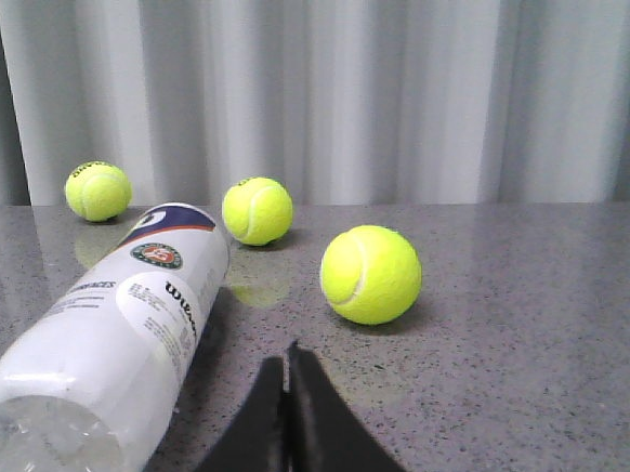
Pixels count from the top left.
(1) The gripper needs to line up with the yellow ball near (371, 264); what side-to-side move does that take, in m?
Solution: 0.053 m to the right
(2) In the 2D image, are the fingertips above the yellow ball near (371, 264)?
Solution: no
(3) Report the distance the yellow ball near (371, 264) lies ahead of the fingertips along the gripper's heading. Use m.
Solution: 0.210 m
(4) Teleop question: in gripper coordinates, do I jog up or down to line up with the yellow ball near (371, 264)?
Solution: down
